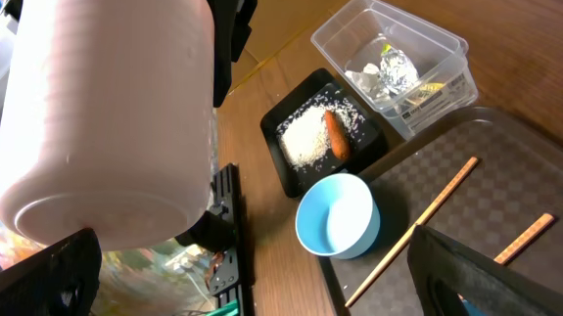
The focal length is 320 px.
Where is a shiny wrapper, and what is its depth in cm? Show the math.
Position in the image: (398, 76)
Edge pixels: (379, 78), (408, 59)
Size in pixels = sqrt((408 - 379)^2 + (78 - 59)^2) = 35 px
Physical size: about 5.3 cm
Depth = focal length * physical size / size in pixels = 320 * 5.3 / 35 = 48.5 cm
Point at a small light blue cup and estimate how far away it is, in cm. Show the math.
Position in the image: (338, 218)
Edge pixels: (296, 216), (379, 216)
Size in pixels = 379 - 296 = 83 px
Physical size: about 11.9 cm
Depth = focal length * physical size / size in pixels = 320 * 11.9 / 83 = 45.9 cm
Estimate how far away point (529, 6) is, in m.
0.457
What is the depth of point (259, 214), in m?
0.607
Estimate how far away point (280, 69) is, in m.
0.891
